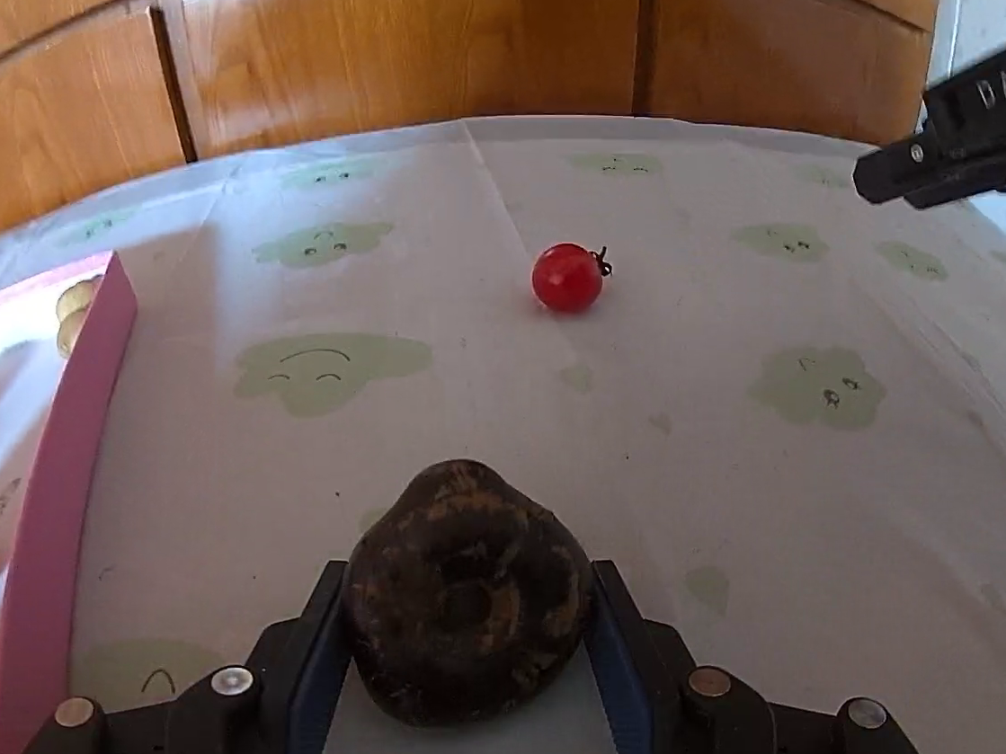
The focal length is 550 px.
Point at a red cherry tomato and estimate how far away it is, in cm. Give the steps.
Position in the image: (566, 276)
Endpoints: (532, 272), (602, 286)
Span in pixels = √((602 - 532)² + (286 - 272)²) = 71 px
Real span ≈ 2.6 cm
Depth = focal length · real span / span in pixels = 550 · 2.6 / 71 = 20.1 cm
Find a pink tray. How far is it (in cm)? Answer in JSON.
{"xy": [63, 485], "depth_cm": 12.5}
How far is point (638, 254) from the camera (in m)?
0.231
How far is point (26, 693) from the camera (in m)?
0.079
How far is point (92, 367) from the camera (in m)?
0.159
